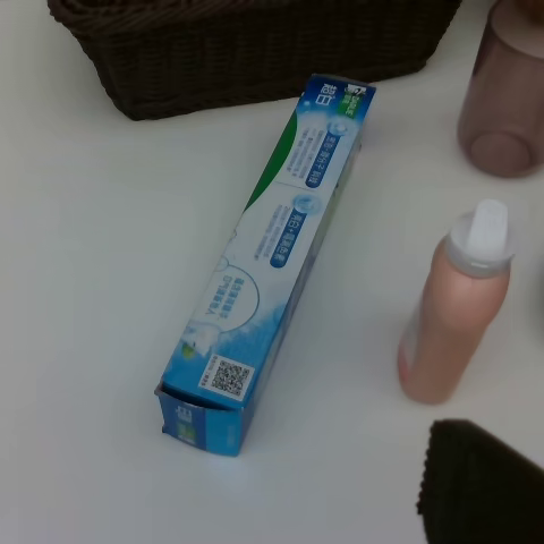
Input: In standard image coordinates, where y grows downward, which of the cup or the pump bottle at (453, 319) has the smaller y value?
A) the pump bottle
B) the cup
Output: B)
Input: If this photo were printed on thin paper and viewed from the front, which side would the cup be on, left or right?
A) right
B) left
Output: A)
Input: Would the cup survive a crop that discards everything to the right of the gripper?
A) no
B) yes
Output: A)
